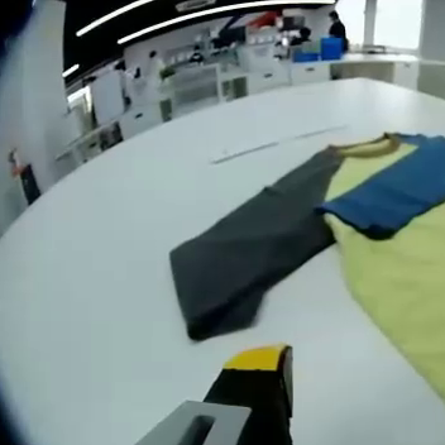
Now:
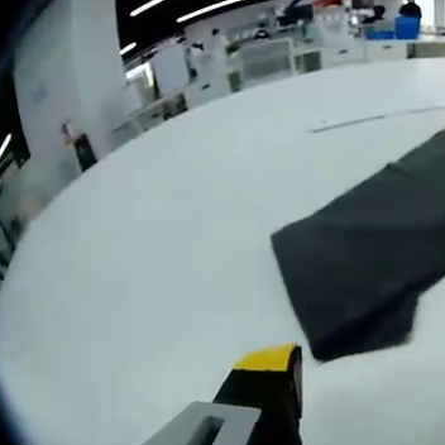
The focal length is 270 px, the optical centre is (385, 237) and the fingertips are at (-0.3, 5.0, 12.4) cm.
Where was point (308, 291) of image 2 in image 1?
[189, 293]
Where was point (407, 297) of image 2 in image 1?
[252, 293]
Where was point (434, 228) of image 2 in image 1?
[286, 237]
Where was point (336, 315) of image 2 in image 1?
[201, 309]
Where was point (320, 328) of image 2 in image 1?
[192, 319]
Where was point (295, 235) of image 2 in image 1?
[187, 251]
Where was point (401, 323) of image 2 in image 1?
[244, 313]
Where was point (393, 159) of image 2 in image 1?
[271, 183]
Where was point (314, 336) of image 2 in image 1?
[188, 326]
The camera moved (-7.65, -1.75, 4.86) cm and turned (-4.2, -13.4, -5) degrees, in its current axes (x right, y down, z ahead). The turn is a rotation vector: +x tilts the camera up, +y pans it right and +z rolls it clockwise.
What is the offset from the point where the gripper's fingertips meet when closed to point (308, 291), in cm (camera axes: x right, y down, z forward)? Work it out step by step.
Same point in image 1: (189, 293)
Lens distortion: too large to triangulate
Depth ≈ 19.1 cm
Right of the camera ≈ -5.6 cm
Down from the camera ≈ 4.0 cm
From the fingertips = (right, down, depth) - fingertips = (-5.6, 4.0, 19.1) - (-0.3, 5.0, 12.4) = (-5.3, -1.0, 6.7) cm
Is that point where the fingertips would close? no
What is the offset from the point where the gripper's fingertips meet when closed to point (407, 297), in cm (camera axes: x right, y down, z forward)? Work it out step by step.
Same point in image 1: (252, 293)
Lens distortion: too large to triangulate
Depth ≈ 18.4 cm
Right of the camera = (x - centre x) * depth / focal length = (407 - 385) * 18.4 / 270 = 1.5 cm
Down from the camera = (y - centre y) * depth / focal length = (297 - 237) * 18.4 / 270 = 4.1 cm
From the fingertips = (right, down, depth) - fingertips = (1.5, 4.1, 18.4) - (-0.3, 5.0, 12.4) = (1.8, -0.9, 6.0) cm
Is that point where the fingertips would close? no
